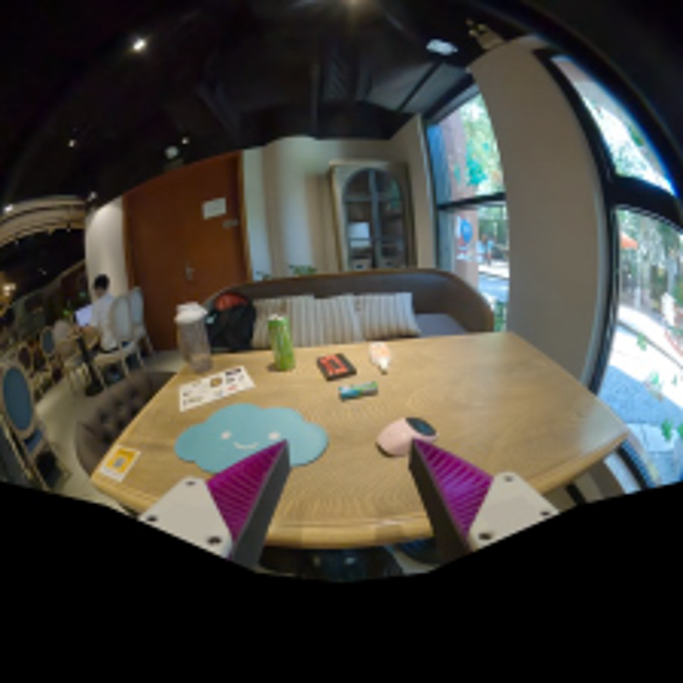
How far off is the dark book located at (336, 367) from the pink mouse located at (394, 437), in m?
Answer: 0.31
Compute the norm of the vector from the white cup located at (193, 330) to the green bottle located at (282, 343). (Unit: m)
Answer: 0.28
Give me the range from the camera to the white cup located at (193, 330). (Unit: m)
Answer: 0.70
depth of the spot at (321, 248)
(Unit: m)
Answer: 2.97
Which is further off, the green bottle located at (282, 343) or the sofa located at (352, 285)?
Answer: sofa
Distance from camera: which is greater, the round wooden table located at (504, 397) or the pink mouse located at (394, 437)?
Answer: round wooden table
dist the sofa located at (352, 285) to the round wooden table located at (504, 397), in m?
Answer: 1.34
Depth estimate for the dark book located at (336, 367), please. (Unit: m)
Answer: 0.69
